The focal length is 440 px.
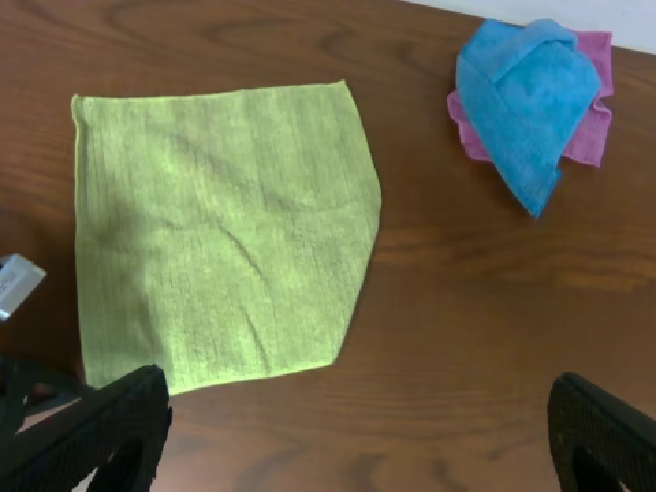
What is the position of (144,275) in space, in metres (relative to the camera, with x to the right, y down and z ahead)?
(-0.170, 0.027, 0.424)

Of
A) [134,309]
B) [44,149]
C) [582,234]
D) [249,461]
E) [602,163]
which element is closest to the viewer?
[249,461]

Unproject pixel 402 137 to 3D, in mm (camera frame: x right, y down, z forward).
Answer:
(85, -123, 498)

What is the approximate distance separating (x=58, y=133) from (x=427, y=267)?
0.395m

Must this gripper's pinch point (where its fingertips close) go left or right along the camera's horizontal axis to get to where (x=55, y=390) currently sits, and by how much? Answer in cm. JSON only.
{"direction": "left", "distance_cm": 18.2}

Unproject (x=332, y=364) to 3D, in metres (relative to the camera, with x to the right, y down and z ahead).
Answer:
(0.005, 0.111, 0.417)

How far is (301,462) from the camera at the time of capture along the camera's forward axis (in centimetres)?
39.0

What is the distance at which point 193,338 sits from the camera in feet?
1.345

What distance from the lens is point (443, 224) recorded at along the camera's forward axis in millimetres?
471

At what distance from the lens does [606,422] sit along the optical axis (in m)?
0.071

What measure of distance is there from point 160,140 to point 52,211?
4.74 inches

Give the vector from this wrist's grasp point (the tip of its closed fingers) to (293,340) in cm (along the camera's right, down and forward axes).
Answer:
(-3.7, 5.4, 32.2)

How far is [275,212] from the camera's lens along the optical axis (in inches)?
17.80

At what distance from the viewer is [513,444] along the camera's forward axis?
1.350ft

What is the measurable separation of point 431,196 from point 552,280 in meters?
0.161

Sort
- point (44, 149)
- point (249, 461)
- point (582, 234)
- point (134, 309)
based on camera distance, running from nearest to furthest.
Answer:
point (249, 461), point (134, 309), point (44, 149), point (582, 234)

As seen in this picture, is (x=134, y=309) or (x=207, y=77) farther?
(x=207, y=77)

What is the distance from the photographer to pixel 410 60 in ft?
1.739

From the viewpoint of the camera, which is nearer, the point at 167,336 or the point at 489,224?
the point at 167,336

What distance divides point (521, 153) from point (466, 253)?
0.128 m

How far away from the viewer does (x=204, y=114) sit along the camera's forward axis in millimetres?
479

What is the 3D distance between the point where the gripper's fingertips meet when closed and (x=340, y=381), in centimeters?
33.1

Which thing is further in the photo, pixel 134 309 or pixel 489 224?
pixel 489 224

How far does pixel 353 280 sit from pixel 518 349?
0.600 feet

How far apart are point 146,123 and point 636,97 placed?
1.985ft

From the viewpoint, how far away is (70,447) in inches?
2.62

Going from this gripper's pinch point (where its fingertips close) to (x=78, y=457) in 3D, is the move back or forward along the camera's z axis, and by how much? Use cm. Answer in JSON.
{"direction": "back", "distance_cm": 2.7}
